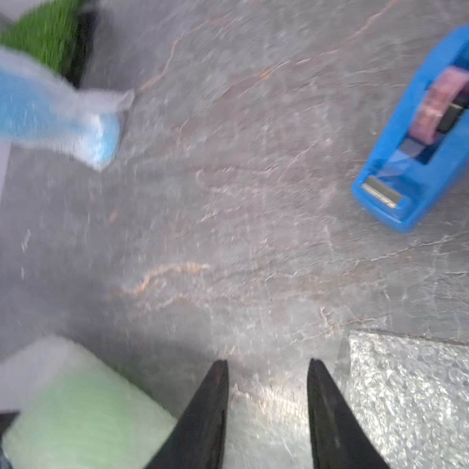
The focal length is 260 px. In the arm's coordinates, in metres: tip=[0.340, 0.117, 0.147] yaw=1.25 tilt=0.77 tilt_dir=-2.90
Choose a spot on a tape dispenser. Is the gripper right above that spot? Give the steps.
Tape dispenser: at (444, 126)
Going straight down, the gripper lands at: (343, 322)
Gap right in the image ≈ 0.075 m
Gap up in the image ≈ 0.118 m
Image right, in the arm's axes = (cos(yaw), sin(yaw)) = (cos(1.25), sin(1.25)) = (0.315, 0.949)
Image up, in the arm's axes = (-sin(yaw), cos(yaw)) = (-0.949, 0.315)
Move = gap right × image right + gap up × image up = 0.075 × (0.315, 0.949) + 0.118 × (-0.949, 0.315) = (-0.088, 0.108) m
Target = tip + move = (0.340, 0.117) + (-0.088, 0.108) = (0.252, 0.225) m
Length of the move = √((-0.088)² + 0.108²) = 0.139 m
Lined up (within 0.02 m)? 0.139 ≥ 0.02, so no
